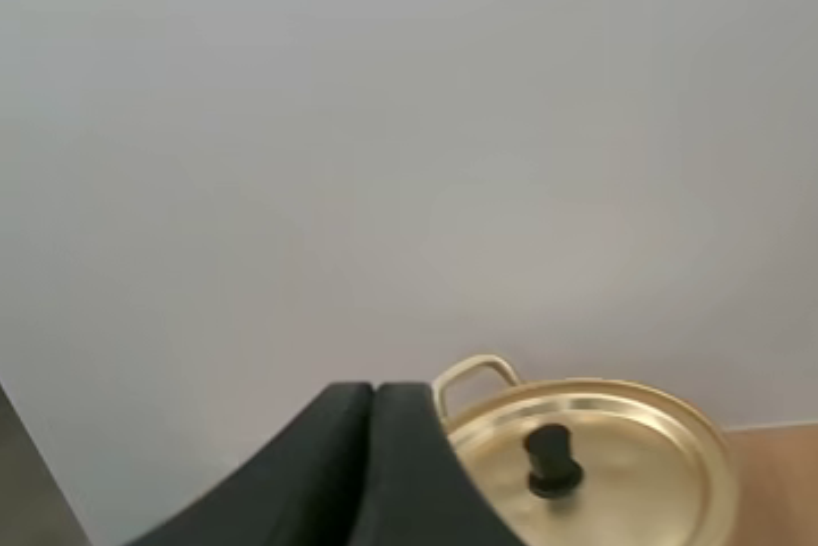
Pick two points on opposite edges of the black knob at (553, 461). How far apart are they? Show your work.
True span ≈ 3.3 cm
Edges: (549, 423), (557, 495)
Span in pixels = sqrt((557 - 549)^2 + (495 - 423)^2) = 72 px
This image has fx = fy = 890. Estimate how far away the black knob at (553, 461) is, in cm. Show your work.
Depth = focal length * true span / span in pixels = 890 * 3.3 / 72 = 40.8 cm
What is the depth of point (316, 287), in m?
0.54
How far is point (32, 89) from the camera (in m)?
0.50
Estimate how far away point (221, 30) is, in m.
0.47
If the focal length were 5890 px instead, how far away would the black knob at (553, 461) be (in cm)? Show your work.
Depth = focal length * true span / span in pixels = 5890 * 3.3 / 72 = 270.0 cm
